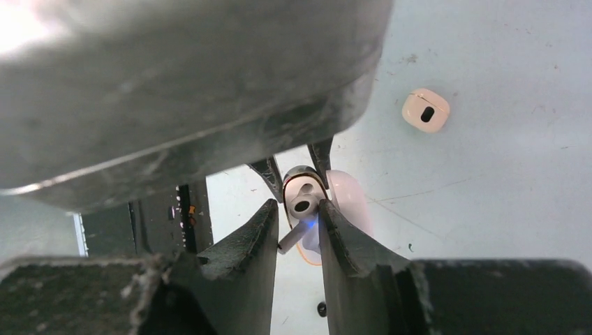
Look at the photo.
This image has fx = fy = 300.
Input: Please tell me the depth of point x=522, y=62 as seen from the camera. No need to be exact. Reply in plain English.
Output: Point x=522, y=62 lies at roughly 38 cm from the camera.
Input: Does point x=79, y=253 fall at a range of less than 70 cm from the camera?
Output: yes
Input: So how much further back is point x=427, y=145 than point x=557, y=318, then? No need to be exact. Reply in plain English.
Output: Point x=427, y=145 is more remote from the camera than point x=557, y=318 by 35 cm.
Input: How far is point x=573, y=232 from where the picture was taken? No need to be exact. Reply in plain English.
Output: Point x=573, y=232 sits 40 cm from the camera.
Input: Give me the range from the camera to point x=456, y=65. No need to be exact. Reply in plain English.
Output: The camera sees point x=456, y=65 at a depth of 37 cm.
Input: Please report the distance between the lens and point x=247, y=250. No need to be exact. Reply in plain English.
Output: The distance from the camera to point x=247, y=250 comes out to 8 cm.
